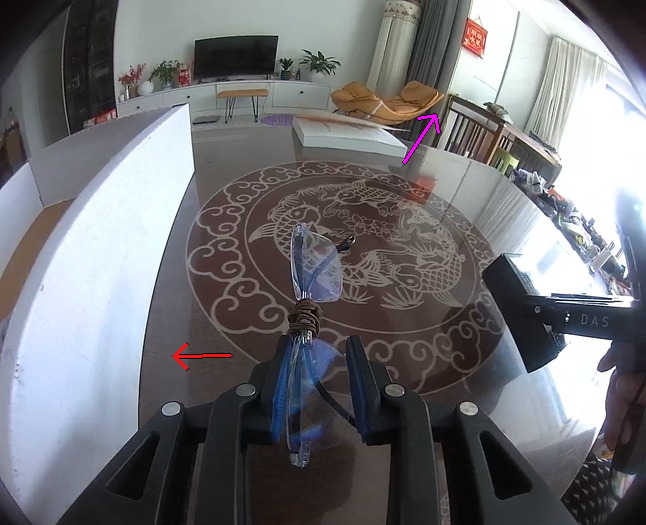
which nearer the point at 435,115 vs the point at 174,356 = the point at 174,356
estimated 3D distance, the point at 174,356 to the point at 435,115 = 2.736 meters
